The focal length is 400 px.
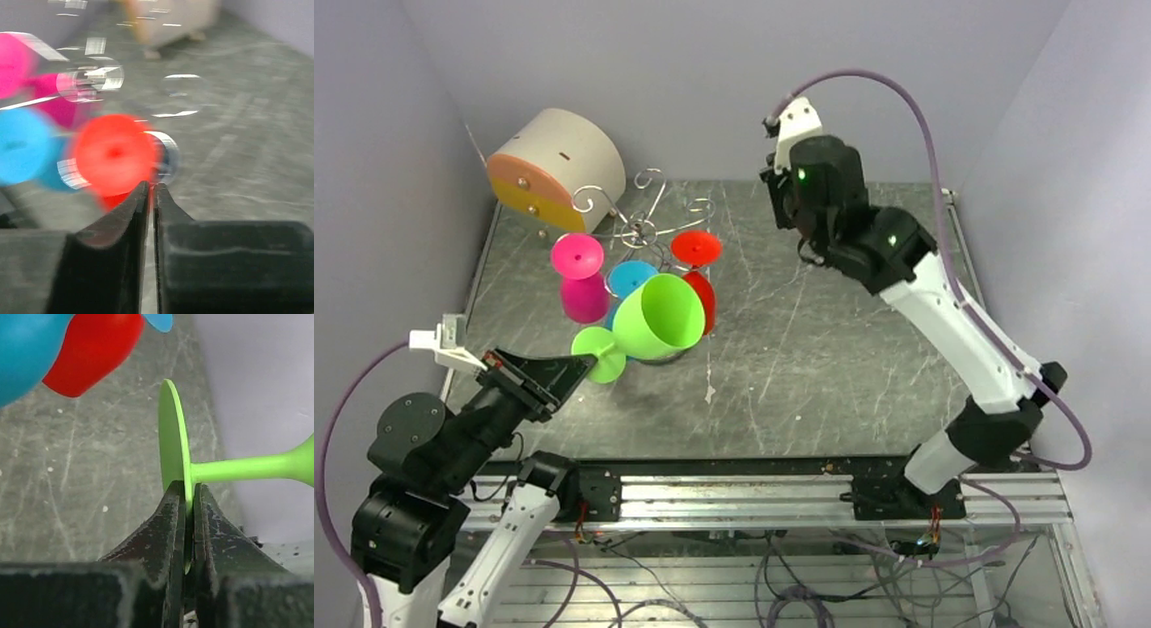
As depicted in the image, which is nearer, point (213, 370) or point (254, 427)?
point (254, 427)

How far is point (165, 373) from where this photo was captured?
0.852 meters

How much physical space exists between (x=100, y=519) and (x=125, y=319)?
0.352m

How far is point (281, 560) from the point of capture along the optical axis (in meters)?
0.599

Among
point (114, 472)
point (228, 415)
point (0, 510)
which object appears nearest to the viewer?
point (0, 510)

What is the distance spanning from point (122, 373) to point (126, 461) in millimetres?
174

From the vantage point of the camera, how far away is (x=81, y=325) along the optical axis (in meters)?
0.314

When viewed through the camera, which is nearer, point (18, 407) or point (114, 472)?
point (18, 407)

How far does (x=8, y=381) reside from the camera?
0.832 ft

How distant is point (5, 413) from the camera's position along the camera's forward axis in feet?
1.730

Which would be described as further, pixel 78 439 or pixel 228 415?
pixel 228 415

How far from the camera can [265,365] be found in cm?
94.6

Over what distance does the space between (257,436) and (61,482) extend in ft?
1.803

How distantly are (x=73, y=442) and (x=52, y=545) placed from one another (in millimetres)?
154

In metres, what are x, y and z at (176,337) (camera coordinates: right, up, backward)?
(0.046, 0.319, -0.937)

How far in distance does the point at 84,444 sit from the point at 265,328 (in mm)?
587

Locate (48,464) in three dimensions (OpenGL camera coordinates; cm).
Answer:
(-14.5, 1.1, -56.0)

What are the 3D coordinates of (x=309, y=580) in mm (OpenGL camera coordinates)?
(14, -10, -37)

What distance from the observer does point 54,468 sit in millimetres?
565

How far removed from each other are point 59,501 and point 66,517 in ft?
0.075

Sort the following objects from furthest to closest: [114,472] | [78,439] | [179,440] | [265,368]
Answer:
1. [265,368]
2. [114,472]
3. [78,439]
4. [179,440]

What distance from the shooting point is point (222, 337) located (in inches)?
40.25

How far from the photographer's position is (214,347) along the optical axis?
3.404 ft
